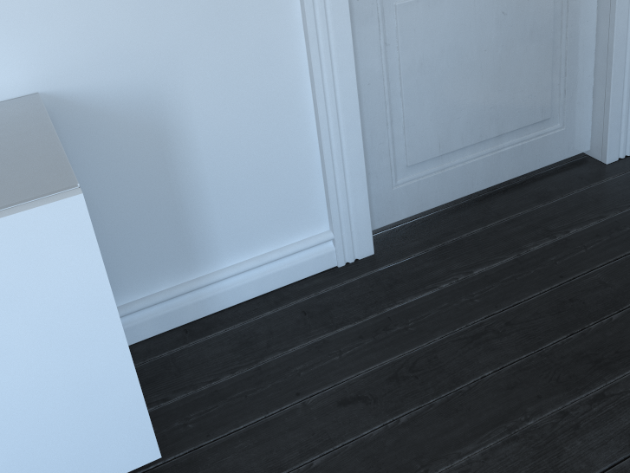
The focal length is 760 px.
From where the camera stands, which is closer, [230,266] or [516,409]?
[516,409]

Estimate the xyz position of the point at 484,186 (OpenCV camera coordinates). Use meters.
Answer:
(0.56, -0.16, 2.49)

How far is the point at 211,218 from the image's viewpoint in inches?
80.5

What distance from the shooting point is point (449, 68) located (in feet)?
7.28

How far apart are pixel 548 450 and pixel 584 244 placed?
0.78 meters

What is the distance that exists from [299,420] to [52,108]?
90 centimetres

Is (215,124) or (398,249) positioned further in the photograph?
(398,249)

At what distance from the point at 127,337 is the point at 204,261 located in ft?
0.91

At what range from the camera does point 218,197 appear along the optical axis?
6.65ft

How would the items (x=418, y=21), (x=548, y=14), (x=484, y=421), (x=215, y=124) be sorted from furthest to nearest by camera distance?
(x=548, y=14), (x=418, y=21), (x=215, y=124), (x=484, y=421)

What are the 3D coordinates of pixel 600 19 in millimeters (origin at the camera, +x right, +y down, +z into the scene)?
(922, -697, 2364)

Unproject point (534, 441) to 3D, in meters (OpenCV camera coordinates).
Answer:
(0.47, 0.43, 1.65)

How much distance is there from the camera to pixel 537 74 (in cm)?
237

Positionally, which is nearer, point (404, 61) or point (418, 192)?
point (404, 61)

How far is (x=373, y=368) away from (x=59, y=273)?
0.86 metres

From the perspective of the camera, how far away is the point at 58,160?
30.9ft

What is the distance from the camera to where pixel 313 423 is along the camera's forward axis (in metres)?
1.78

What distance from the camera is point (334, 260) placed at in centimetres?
226

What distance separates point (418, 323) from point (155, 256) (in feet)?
2.32

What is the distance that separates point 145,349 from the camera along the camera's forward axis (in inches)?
81.6

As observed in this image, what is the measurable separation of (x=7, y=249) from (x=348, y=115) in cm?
104

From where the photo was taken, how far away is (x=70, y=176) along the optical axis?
951 cm

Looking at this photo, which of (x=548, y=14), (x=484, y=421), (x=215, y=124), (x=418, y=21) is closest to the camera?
(x=484, y=421)
